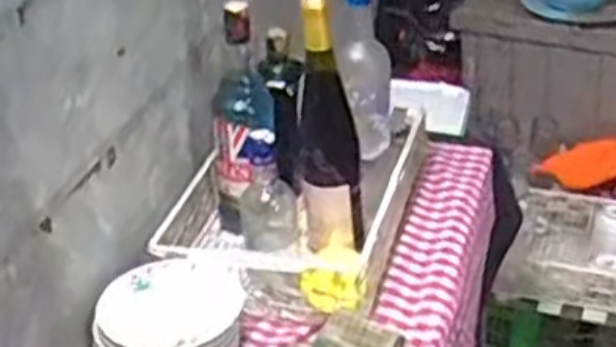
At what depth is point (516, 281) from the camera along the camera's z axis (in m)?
1.687

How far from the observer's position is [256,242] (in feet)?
3.646

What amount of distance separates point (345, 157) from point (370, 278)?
0.143 meters

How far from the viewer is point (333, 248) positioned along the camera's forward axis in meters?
1.132

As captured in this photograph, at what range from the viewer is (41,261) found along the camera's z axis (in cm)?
93.2

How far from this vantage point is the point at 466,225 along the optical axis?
1276mm

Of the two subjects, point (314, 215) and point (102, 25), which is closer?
point (102, 25)

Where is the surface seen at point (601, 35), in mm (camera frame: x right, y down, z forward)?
(608, -286, 1991)

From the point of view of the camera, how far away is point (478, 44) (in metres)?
1.994

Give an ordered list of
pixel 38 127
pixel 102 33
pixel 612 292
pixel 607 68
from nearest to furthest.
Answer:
pixel 38 127, pixel 102 33, pixel 612 292, pixel 607 68

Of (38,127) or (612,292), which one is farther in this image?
(612,292)

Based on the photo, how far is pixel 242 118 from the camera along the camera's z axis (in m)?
1.164

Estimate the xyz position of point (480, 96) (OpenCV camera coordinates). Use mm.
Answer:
(350, -156, 1955)

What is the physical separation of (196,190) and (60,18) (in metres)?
0.351

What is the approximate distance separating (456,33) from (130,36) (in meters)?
1.157

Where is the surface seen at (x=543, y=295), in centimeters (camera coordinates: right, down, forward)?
(41.2, 21.4, 167.9)

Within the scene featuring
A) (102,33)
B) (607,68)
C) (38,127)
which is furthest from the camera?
(607,68)

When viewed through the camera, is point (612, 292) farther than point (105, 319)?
Yes

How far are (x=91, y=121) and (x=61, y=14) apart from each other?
0.407 ft

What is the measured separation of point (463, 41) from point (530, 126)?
24.1 cm

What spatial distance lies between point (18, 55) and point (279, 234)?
39.3 cm

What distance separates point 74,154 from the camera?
0.978 m

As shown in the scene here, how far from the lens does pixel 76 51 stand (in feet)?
3.148
